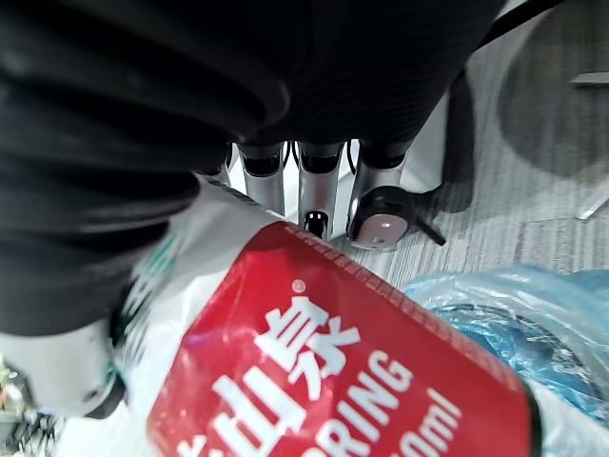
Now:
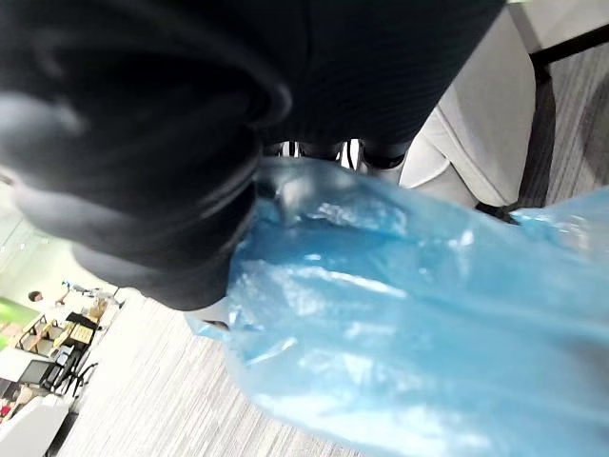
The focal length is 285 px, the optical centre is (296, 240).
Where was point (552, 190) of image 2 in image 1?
[478, 173]
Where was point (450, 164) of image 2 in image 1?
hidden
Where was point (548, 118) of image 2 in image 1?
[468, 107]
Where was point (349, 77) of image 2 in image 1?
on the gripper
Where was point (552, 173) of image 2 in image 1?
[476, 157]
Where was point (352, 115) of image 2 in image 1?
on the gripper
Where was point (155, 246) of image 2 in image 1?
on the gripper
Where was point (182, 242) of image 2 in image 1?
on the gripper
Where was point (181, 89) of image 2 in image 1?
on the gripper
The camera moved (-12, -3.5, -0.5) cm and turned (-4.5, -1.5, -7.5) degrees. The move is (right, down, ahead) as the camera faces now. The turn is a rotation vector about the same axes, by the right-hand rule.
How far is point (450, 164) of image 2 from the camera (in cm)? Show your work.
Same point in image 1: hidden, so can't triangulate
Estimated depth ≈ 54.7 cm
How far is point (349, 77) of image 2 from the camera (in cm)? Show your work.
Same point in image 1: it moves with the camera, so can't triangulate
Estimated depth ≈ 4.9 cm
